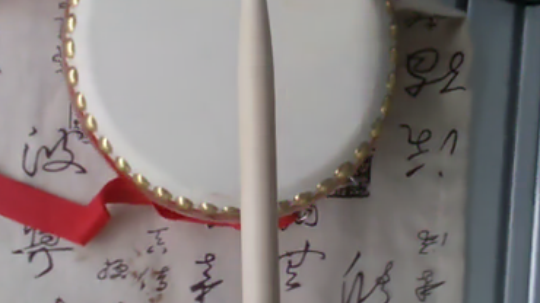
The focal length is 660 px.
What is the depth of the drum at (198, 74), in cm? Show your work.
Physical size ≈ 16.2 cm
Endpoints: (66, 74), (394, 74)
Size in the image = 394 - 66 = 328 px
Depth = focal length * physical size / size in the image = 660 * 16.2 / 328 = 32.6 cm
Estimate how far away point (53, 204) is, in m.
0.426
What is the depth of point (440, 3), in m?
0.422
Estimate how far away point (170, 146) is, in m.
0.319
